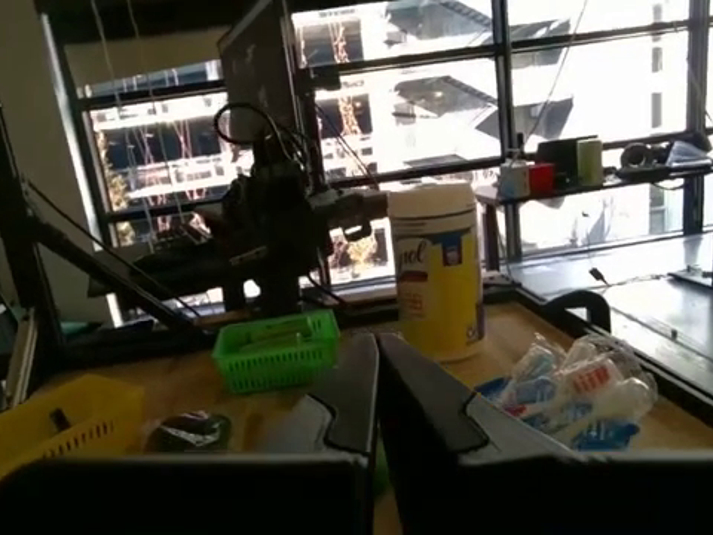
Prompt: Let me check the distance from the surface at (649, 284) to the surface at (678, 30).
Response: 1.98 metres

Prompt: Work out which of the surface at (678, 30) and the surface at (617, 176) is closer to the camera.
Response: the surface at (617, 176)

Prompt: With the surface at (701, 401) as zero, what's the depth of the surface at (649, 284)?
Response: 2.68 metres

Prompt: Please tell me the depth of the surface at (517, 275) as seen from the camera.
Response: 3.47 metres

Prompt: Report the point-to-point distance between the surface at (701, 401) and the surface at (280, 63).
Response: 1.04 metres

